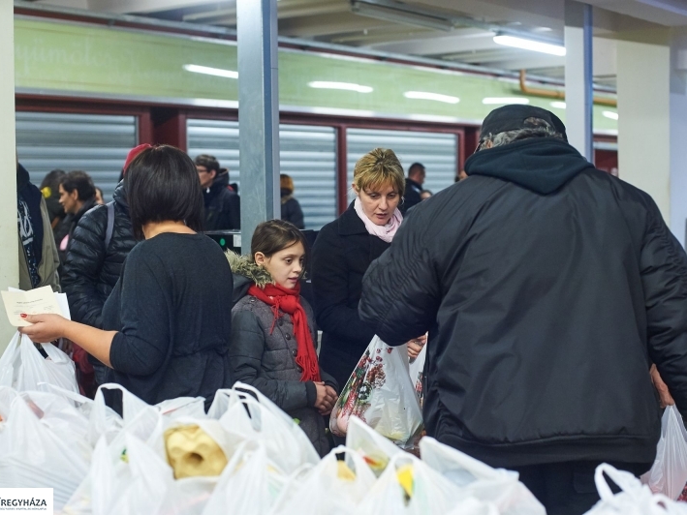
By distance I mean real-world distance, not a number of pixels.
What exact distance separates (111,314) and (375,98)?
28.4 feet

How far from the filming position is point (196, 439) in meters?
1.88

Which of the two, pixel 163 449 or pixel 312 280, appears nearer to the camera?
pixel 163 449

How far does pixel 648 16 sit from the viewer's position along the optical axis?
6819 millimetres

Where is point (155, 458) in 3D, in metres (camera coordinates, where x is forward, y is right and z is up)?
(1.83, -0.37, -0.39)

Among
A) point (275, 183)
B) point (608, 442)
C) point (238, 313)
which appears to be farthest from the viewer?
point (275, 183)

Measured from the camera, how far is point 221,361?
101 inches

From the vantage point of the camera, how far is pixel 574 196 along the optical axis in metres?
2.11

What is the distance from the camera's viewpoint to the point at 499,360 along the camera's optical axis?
2039 mm

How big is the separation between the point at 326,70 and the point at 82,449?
27.9 ft

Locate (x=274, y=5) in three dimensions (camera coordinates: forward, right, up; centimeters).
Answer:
(406, -30, 109)

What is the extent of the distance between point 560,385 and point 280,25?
802cm

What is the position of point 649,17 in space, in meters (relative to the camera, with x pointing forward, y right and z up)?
(6.86, 2.24, 1.75)

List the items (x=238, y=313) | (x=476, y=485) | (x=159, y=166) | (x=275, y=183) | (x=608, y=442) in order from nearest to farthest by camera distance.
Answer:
(x=476, y=485), (x=608, y=442), (x=159, y=166), (x=238, y=313), (x=275, y=183)

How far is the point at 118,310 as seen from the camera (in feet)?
8.22

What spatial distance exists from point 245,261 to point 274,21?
4.58 feet

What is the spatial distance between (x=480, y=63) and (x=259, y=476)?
11396 millimetres

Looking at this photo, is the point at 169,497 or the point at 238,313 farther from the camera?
the point at 238,313

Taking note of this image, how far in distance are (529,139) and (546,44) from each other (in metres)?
7.51

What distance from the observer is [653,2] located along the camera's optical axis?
632 centimetres

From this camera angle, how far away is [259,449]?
172cm

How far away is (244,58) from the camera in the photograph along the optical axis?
158 inches
